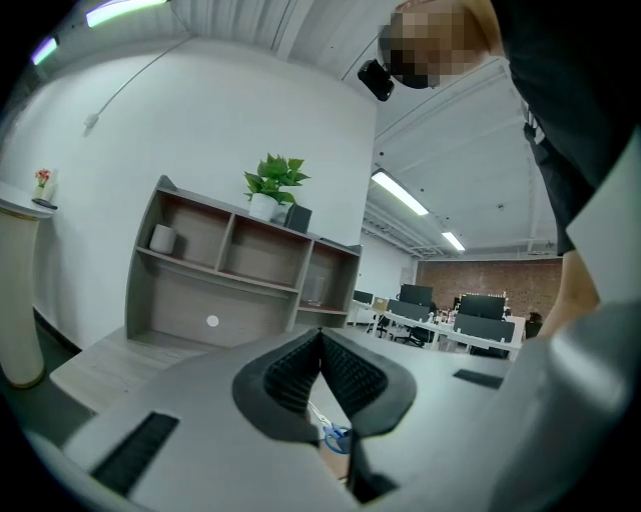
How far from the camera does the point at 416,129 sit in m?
1.20

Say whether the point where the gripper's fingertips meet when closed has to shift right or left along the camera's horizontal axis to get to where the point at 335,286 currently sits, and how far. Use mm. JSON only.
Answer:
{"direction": "right", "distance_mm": 80}

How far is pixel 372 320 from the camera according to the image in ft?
13.06

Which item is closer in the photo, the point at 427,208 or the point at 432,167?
the point at 432,167

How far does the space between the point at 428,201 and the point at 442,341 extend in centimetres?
240.7

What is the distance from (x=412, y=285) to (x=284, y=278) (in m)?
2.58

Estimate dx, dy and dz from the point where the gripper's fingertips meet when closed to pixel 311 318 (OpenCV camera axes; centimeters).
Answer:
(-4.0, 26.5, 61.4)

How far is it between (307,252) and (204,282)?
1.453ft

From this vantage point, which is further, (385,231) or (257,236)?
(385,231)

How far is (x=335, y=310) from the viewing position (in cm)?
64.9

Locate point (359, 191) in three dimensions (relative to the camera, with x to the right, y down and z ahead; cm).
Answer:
(25.3, -39.9, 88.0)

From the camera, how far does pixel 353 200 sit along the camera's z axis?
855mm

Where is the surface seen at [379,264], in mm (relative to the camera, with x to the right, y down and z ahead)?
(1799, 270, 4278)

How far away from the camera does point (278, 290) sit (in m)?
0.65

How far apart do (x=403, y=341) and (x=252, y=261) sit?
3921 mm

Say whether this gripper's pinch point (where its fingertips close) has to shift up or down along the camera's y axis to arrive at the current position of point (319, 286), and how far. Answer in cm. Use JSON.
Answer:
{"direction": "down", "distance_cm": 8.8}

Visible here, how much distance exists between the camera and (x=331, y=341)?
0.309 feet

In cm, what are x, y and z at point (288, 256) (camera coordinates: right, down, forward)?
(-13.5, 0.5, 68.5)

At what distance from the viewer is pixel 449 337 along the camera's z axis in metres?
1.52

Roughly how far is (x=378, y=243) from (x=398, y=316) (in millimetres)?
2471

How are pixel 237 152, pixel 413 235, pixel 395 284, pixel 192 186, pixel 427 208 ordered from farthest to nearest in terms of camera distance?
pixel 395 284 → pixel 413 235 → pixel 427 208 → pixel 237 152 → pixel 192 186

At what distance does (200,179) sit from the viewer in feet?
1.69

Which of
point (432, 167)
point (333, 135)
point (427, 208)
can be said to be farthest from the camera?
point (427, 208)

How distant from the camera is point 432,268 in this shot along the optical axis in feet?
14.53

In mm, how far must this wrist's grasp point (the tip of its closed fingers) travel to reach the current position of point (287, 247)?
600

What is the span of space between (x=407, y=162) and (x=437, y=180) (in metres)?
0.59
